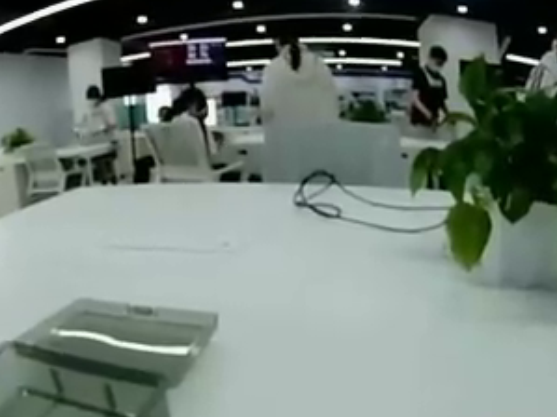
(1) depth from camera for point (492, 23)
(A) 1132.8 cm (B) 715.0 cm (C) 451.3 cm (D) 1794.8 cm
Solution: (C) 451.3 cm
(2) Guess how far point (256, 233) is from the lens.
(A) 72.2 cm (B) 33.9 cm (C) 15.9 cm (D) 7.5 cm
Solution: (A) 72.2 cm
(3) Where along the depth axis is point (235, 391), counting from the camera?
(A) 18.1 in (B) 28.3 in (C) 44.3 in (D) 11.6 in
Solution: (D) 11.6 in
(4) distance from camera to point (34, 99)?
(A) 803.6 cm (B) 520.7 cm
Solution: (B) 520.7 cm
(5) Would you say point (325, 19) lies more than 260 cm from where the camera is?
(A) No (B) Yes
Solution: (B) Yes
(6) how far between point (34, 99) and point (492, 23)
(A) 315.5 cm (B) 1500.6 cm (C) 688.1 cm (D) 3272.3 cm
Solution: (C) 688.1 cm
